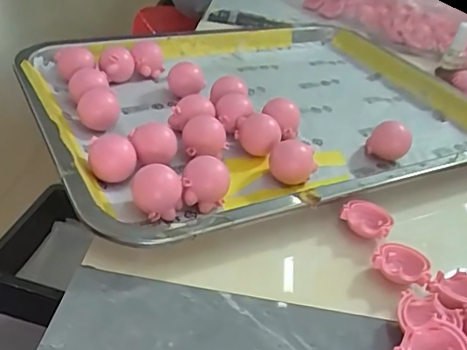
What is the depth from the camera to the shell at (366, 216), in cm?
31.0
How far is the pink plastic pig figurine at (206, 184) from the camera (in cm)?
30.7
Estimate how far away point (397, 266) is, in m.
0.28
